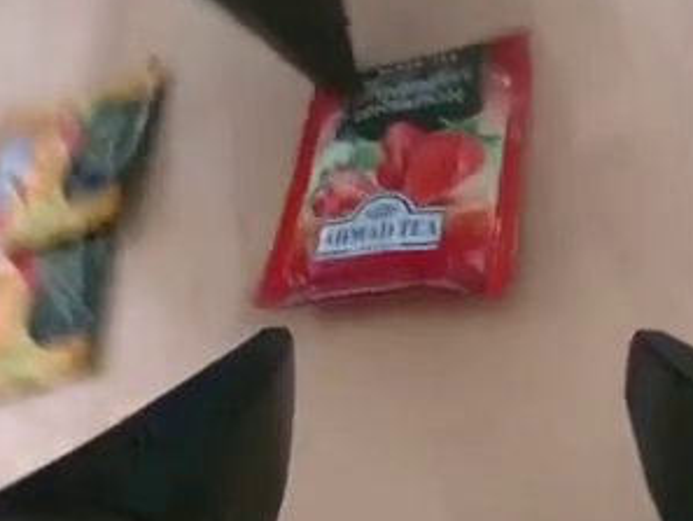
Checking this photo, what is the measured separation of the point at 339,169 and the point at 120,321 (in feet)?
0.26

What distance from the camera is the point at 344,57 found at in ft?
0.67

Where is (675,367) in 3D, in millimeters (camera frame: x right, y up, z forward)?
(42, -14, 94)

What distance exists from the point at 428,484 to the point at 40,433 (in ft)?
0.39

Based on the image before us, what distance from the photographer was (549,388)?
0.15 meters

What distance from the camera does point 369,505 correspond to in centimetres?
16.1

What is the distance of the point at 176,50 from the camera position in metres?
0.26

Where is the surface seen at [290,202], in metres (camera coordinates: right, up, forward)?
(-0.014, 0.015, 0.201)

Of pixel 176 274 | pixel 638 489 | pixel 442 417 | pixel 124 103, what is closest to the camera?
pixel 638 489

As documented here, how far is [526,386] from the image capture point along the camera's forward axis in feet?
0.51

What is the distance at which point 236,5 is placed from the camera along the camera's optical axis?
0.18 metres

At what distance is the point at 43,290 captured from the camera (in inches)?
9.29

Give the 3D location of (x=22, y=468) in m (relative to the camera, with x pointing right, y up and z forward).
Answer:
(-0.090, -0.058, 0.215)

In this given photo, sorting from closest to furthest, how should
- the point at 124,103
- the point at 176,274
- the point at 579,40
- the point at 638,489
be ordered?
1. the point at 638,489
2. the point at 579,40
3. the point at 176,274
4. the point at 124,103

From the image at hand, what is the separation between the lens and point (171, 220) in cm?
22.8

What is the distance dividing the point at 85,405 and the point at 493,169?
0.13 m

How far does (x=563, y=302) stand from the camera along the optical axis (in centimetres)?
15.9

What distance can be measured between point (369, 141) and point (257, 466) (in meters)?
0.11

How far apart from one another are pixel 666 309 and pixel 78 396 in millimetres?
157

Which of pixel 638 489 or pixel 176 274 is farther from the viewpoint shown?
pixel 176 274

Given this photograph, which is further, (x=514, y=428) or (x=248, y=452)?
(x=514, y=428)

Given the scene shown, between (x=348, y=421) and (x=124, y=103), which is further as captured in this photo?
(x=124, y=103)
